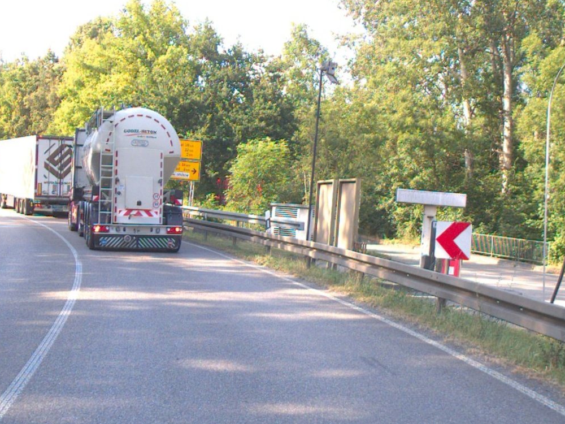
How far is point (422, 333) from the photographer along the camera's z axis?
429 inches

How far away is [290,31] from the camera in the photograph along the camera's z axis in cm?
6464

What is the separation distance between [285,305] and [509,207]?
126 ft

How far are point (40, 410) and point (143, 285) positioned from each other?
897cm

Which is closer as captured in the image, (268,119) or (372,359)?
(372,359)

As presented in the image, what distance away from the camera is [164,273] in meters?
17.8

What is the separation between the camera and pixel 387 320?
39.5ft

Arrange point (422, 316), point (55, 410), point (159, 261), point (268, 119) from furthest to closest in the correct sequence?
point (268, 119) > point (159, 261) > point (422, 316) > point (55, 410)

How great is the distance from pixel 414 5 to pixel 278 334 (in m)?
42.8

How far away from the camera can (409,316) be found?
12089 millimetres

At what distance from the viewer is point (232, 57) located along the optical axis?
5810cm

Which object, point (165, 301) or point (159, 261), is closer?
point (165, 301)

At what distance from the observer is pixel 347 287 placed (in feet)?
51.8

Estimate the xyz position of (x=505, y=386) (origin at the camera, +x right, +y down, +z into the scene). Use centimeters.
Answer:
(188, 140, 778)

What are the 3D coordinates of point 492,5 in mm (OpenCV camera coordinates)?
(11374, -10638, 49724)

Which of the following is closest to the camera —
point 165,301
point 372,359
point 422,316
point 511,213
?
point 372,359

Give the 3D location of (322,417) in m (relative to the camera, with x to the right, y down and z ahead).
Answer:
(0.28, 1.40, 6.54)

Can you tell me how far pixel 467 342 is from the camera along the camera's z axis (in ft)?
32.9

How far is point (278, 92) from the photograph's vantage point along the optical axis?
5592cm

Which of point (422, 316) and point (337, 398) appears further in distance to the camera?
point (422, 316)

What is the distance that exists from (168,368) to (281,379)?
108cm

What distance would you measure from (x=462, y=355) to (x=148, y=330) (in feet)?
11.4

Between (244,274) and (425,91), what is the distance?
36176 mm
